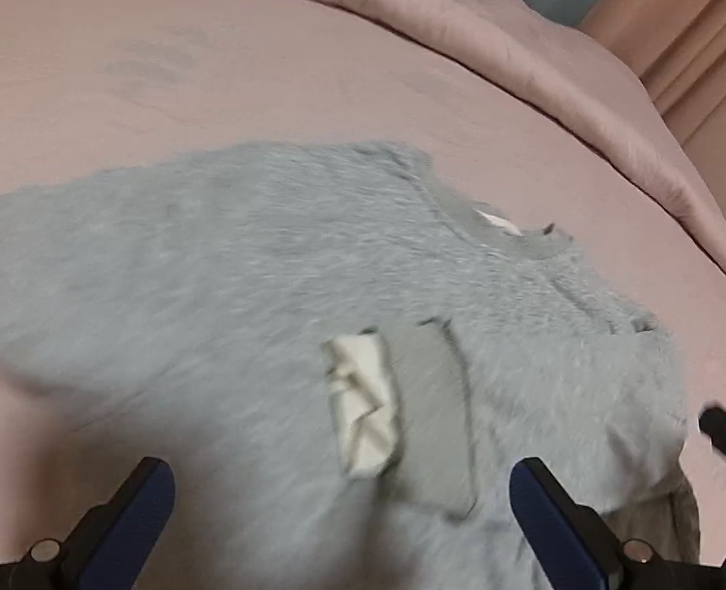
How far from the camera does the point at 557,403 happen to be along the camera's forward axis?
23.5cm

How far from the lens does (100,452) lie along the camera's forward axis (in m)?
0.127

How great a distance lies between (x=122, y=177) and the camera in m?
0.200

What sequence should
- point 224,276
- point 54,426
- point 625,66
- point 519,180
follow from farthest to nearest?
point 625,66 → point 519,180 → point 224,276 → point 54,426

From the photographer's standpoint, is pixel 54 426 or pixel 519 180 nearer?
pixel 54 426

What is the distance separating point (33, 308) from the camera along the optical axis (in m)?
0.143

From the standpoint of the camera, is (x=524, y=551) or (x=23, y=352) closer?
(x=23, y=352)

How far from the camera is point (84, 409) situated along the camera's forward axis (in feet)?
0.436

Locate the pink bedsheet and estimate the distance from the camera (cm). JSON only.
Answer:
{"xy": [70, 66], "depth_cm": 23.5}

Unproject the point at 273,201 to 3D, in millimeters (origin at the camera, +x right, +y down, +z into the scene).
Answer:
(-49, -53, 229)

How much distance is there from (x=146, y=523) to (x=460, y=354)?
17.9 centimetres

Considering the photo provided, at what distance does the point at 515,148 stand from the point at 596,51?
0.959 metres

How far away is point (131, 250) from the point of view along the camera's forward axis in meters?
0.180

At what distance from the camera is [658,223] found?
0.595 m

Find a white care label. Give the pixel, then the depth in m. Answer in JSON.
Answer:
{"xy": [363, 403], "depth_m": 0.182}

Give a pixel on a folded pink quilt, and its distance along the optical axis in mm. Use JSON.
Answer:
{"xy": [484, 32], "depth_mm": 492}

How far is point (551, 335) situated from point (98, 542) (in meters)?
0.276

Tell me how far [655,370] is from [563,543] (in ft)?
0.948

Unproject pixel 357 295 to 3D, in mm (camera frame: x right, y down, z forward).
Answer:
(-3, 0, 216)

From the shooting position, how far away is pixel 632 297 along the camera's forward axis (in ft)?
1.248
